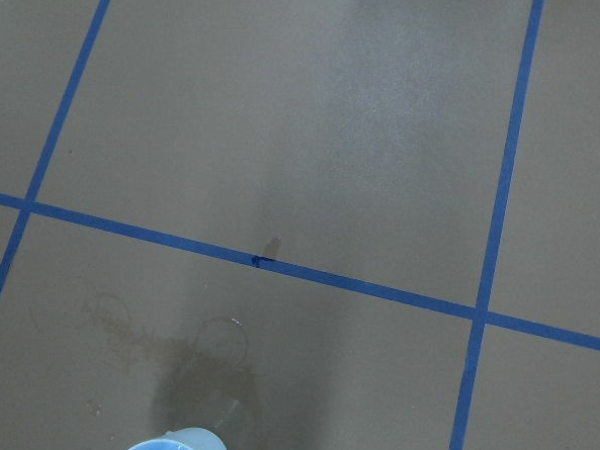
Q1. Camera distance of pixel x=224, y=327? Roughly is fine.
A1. It's about 39 cm away.

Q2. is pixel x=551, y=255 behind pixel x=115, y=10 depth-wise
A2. nope

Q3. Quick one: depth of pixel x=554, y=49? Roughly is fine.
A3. About 42 cm.

